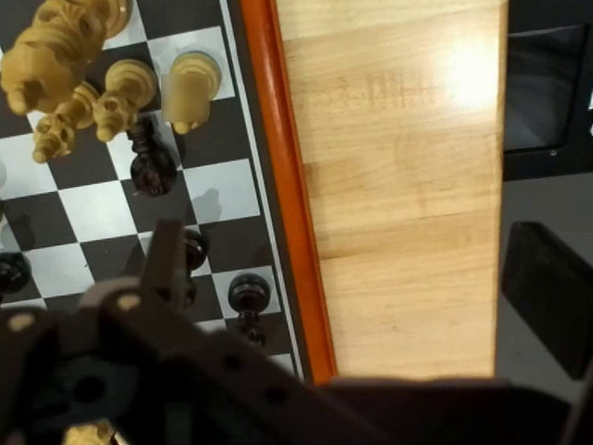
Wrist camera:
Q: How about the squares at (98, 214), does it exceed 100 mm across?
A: No.
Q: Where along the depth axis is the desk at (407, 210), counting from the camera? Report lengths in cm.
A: Depth: 38.5 cm.
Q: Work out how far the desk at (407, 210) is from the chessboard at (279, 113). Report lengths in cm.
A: roughly 11.6 cm
